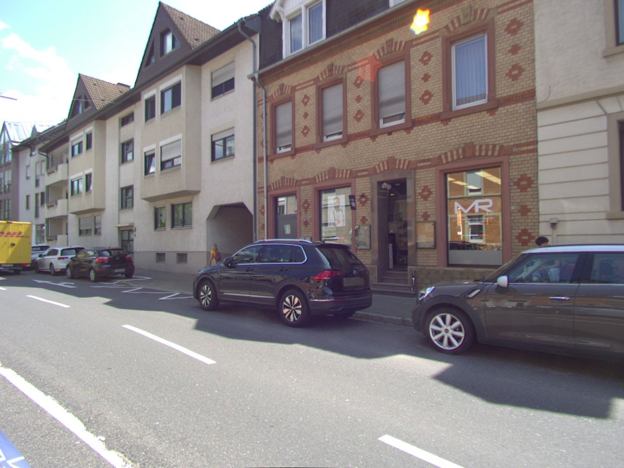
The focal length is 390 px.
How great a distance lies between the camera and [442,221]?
10.3 metres

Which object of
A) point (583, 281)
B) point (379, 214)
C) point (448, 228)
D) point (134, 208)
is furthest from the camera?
point (134, 208)

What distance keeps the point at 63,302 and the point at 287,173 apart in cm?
815

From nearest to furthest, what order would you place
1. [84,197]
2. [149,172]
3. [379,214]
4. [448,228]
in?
[448,228] < [379,214] < [149,172] < [84,197]

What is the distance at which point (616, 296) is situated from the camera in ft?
14.8

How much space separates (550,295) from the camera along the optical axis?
501cm

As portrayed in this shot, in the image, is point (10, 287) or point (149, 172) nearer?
point (10, 287)

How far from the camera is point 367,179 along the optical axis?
11764 mm

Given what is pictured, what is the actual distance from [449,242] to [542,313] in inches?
217

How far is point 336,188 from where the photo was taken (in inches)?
491

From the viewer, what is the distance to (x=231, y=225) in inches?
724

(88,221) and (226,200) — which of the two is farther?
(88,221)

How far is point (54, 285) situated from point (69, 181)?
1577cm

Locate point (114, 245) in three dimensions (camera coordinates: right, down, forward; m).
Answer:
(-12.35, 0.71, 23.76)

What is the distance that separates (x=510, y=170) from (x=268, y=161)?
8.27 m

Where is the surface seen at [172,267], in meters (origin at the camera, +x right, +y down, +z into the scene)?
(-7.00, 1.63, 19.17)

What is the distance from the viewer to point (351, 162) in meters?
12.1

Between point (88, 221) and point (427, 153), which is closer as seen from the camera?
point (427, 153)

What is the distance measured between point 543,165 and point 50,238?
3697cm

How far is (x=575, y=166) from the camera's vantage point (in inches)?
333

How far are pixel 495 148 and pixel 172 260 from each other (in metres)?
15.2

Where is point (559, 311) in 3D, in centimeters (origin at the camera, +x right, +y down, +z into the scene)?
(298, 90, 484)

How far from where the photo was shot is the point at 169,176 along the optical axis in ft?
60.3
